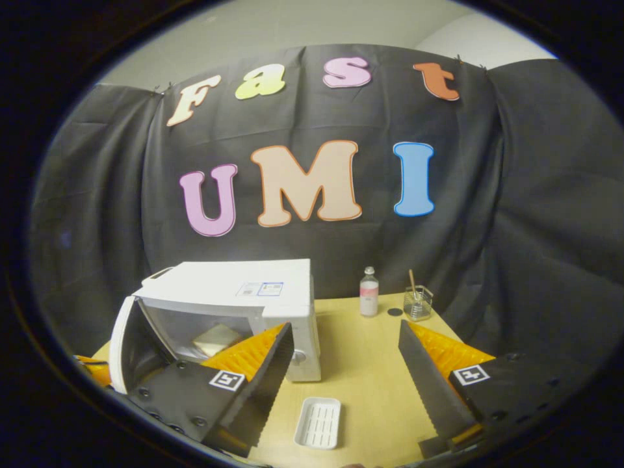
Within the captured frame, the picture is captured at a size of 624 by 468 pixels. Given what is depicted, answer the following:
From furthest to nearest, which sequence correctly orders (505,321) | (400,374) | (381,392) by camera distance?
1. (505,321)
2. (400,374)
3. (381,392)

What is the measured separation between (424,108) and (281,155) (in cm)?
57.0

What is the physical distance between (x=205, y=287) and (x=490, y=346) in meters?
1.22

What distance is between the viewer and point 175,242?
79.3 centimetres

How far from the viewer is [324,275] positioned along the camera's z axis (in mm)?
762

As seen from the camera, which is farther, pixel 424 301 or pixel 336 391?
pixel 424 301

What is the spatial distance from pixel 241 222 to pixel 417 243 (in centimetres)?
65.4

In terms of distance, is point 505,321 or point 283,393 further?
point 505,321

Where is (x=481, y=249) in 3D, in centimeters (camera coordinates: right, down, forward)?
(72.9, 7.3, 68.4)

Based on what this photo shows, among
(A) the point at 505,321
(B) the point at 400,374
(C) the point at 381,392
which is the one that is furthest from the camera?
(A) the point at 505,321

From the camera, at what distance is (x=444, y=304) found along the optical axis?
767 millimetres

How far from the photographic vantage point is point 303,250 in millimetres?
738

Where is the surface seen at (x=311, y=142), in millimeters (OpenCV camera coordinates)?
(-10, -345, 637)

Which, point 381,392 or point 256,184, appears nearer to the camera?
point 381,392

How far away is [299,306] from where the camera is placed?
0.33m

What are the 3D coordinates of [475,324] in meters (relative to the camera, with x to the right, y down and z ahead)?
(0.801, 0.520, 0.707)

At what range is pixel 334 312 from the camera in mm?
696

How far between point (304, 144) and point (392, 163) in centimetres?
30.6

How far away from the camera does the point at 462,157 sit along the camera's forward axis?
592 mm

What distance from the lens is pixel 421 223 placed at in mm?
684

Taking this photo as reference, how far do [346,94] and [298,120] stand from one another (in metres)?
0.21

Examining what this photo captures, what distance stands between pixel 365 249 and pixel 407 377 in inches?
19.87

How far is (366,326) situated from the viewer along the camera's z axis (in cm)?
58.7
